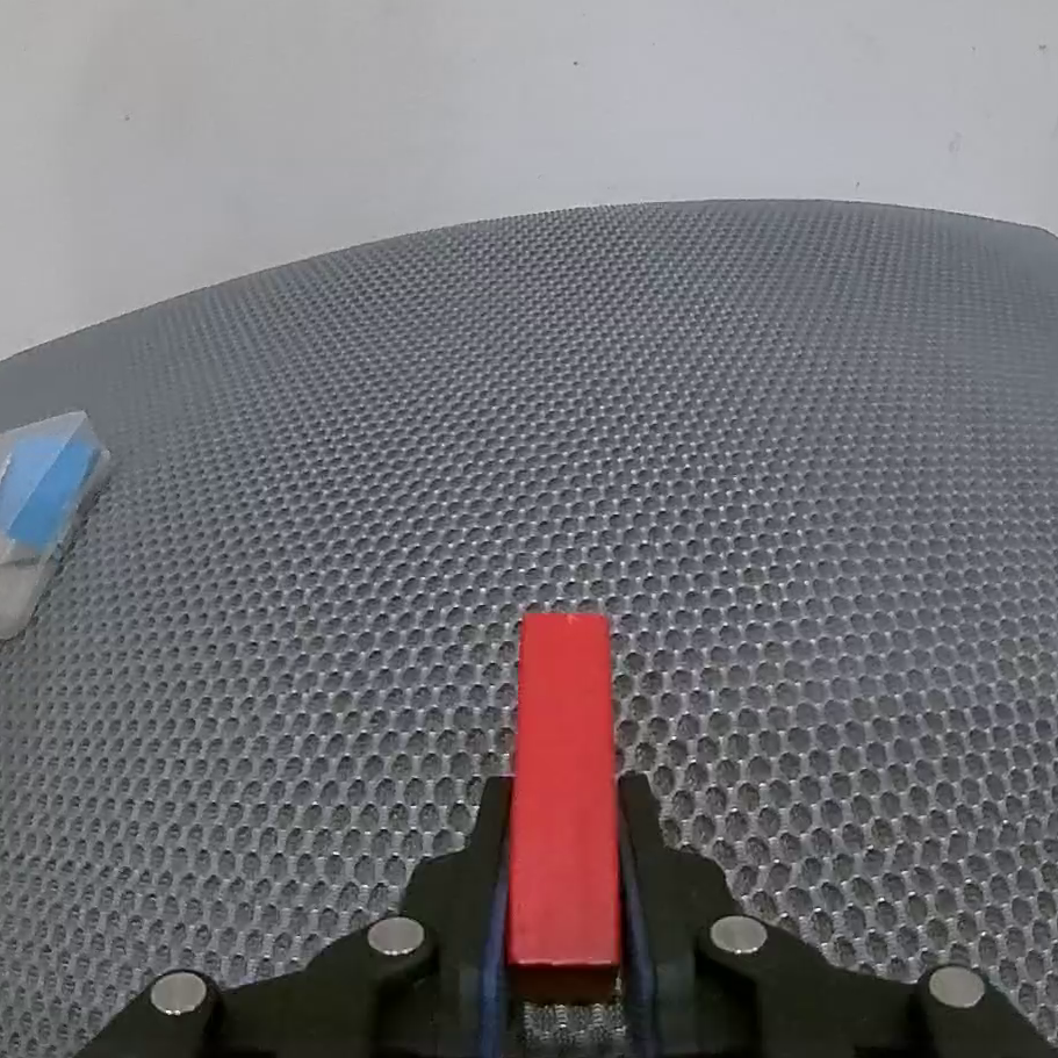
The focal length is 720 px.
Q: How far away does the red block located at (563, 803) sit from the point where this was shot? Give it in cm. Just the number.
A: 10.2
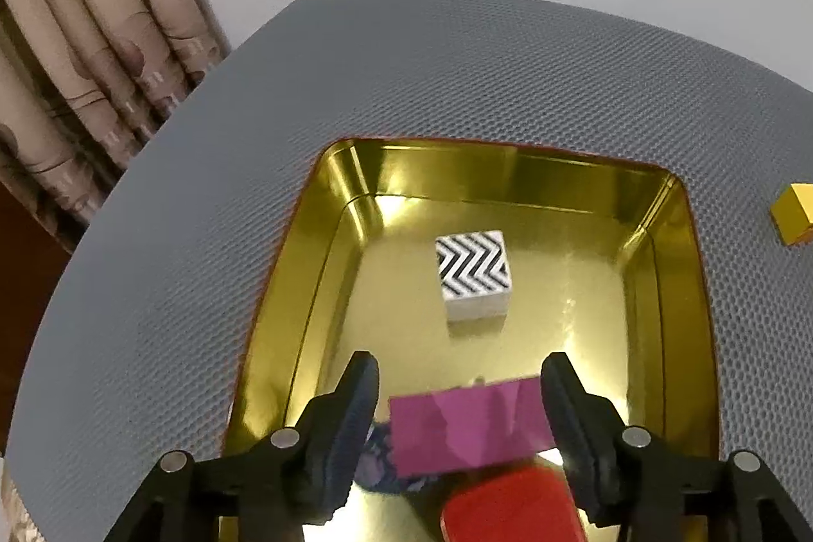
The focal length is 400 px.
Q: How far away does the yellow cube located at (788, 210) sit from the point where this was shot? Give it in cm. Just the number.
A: 19.1
